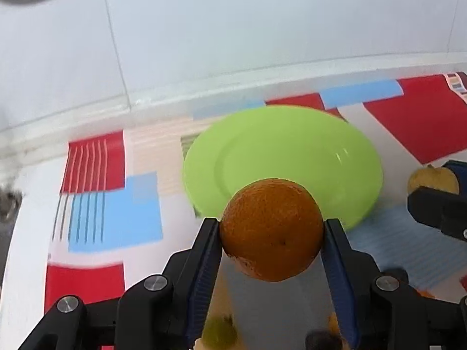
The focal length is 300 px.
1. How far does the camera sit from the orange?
10.0 centimeters
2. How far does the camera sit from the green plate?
36.5 centimeters
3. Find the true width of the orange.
3.7 centimeters
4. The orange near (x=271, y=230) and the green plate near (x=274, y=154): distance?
26.6 centimeters
